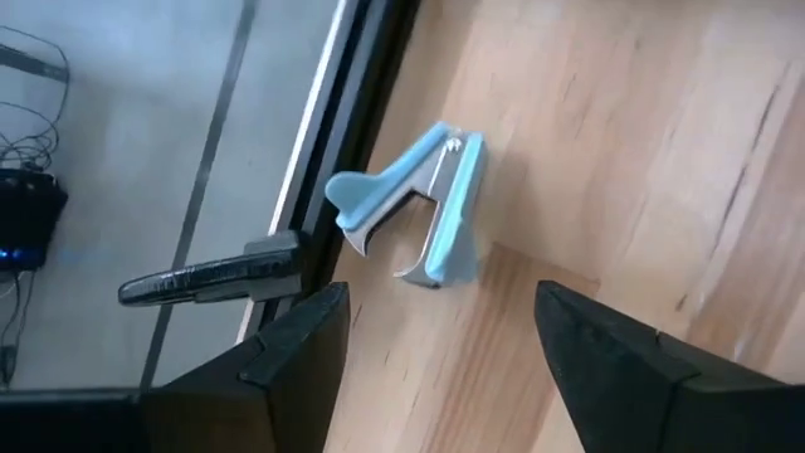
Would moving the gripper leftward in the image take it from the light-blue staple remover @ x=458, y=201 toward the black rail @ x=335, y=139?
yes
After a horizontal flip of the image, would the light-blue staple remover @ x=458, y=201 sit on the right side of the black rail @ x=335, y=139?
no
